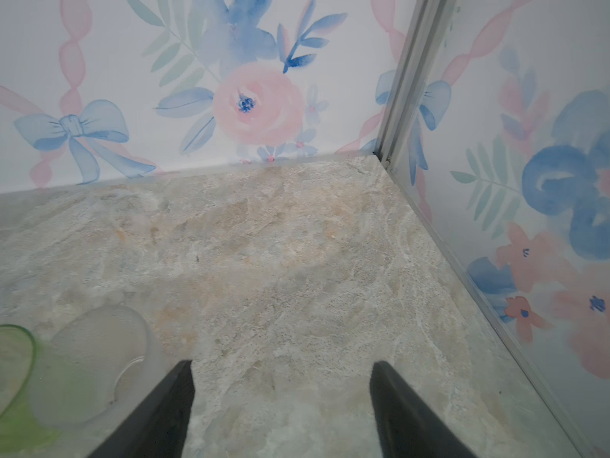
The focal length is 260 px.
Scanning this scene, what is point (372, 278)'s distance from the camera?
315 mm

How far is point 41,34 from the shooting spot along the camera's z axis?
0.898 feet

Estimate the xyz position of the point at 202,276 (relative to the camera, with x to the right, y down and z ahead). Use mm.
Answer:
(-123, 53, 298)

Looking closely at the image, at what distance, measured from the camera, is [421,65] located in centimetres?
39.5

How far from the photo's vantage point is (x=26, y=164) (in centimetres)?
35.9

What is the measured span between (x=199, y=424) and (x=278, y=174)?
32.1 cm

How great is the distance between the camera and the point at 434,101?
39.8 centimetres

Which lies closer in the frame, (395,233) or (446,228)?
(395,233)

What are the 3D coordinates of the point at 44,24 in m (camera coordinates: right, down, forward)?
(-0.300, -0.221, 0.269)

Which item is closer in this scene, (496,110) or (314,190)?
(496,110)

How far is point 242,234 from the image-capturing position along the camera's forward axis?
342mm

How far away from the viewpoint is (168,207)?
0.36 m

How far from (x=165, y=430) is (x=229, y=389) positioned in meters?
0.18

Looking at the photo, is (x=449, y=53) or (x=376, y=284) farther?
(x=449, y=53)

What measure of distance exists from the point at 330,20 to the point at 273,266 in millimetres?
317

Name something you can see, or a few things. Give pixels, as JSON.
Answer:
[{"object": "frosted glass", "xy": [106, 357]}]

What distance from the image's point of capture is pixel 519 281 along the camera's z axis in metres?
0.32

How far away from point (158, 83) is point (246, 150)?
0.16 metres
